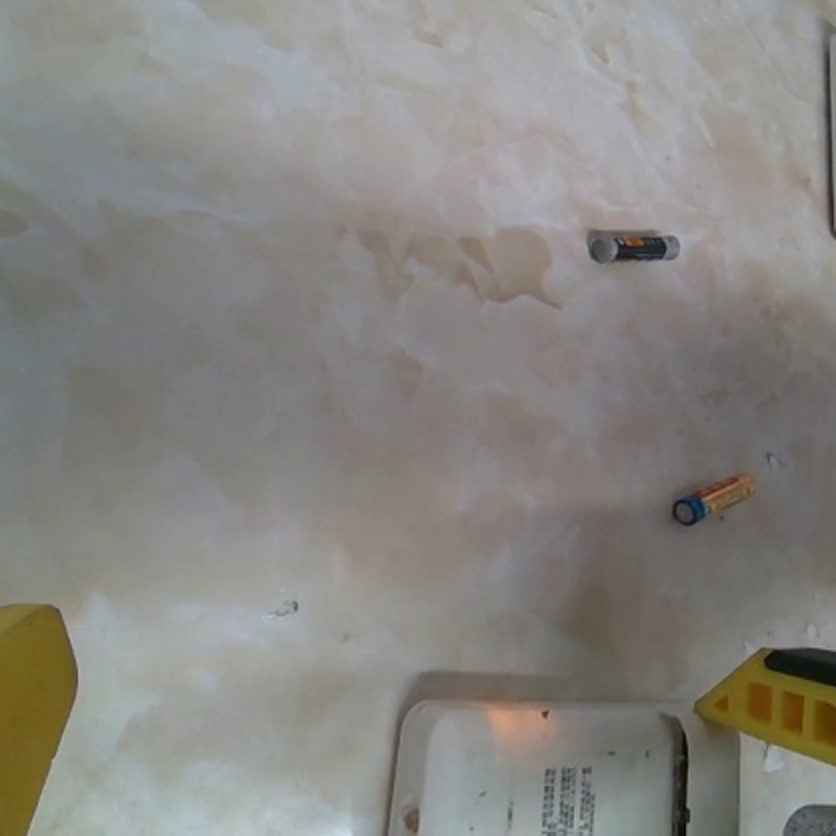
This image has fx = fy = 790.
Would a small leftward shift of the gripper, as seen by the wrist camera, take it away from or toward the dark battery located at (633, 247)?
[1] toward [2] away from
[2] away from
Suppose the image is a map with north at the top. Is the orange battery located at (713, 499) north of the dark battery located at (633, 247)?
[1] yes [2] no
[2] no
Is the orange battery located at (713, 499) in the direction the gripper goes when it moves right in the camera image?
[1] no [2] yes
[2] yes
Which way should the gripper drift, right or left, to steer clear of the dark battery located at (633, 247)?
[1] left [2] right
[1] left
